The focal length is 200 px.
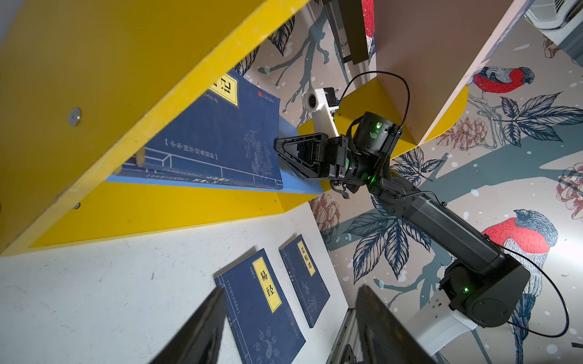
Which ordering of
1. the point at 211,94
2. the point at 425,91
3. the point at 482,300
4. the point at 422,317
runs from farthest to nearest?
the point at 422,317
the point at 482,300
the point at 425,91
the point at 211,94

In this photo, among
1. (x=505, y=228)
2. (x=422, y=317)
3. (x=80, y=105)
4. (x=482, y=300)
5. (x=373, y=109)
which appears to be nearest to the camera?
(x=80, y=105)

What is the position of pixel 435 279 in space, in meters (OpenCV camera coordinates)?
(0.500, 0.330, 0.706)

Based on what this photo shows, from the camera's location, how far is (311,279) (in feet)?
1.890

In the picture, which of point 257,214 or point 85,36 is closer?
point 85,36

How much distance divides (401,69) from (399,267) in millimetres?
664

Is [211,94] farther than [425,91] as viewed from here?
No

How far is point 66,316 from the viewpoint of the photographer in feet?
0.591

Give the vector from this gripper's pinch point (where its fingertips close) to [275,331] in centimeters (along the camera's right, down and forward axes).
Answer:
(-2.6, 21.2, 28.0)

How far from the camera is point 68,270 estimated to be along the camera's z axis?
0.193 m

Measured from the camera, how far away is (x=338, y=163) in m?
0.309

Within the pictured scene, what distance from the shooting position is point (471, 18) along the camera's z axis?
0.554 feet

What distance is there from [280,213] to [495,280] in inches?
17.71

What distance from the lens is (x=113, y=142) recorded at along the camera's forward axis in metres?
0.105

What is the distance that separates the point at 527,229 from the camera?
61.6cm

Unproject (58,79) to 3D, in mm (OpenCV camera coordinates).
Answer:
(-158, -63, 140)

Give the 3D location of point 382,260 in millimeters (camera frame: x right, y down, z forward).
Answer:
(354, 299, 787)

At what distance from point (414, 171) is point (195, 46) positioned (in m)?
0.850

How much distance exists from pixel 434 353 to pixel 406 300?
1.210 feet

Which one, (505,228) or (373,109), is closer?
(373,109)

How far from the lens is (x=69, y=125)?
128 mm

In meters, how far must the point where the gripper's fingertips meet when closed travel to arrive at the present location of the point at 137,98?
0.114

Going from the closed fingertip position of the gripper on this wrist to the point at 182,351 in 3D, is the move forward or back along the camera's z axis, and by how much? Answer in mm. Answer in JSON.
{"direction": "back", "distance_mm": 34}

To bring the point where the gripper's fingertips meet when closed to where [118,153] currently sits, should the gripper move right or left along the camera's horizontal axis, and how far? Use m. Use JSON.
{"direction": "left", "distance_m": 0.093}

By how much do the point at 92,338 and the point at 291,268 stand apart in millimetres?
391

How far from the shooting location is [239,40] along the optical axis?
0.081 meters

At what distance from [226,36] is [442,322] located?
21.08 inches
